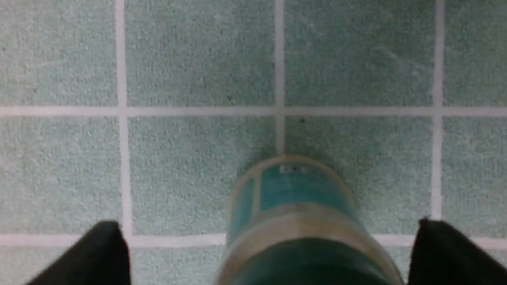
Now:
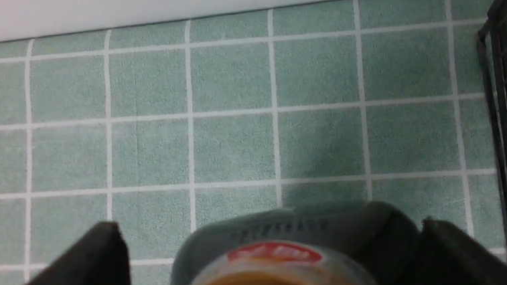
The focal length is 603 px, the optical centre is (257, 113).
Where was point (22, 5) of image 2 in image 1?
out of view
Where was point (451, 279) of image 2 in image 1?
on the gripper
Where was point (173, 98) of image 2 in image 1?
out of view
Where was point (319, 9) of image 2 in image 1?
out of view
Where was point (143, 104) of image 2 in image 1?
out of view
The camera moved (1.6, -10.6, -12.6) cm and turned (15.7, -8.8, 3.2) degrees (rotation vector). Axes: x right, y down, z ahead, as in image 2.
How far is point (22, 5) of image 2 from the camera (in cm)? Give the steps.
Match in image 1: out of view, so can't triangulate
Estimated depth ≈ 32.7 cm
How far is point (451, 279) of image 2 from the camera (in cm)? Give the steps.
Match in image 1: it moves with the camera, so can't triangulate
Estimated depth ≈ 9.7 cm
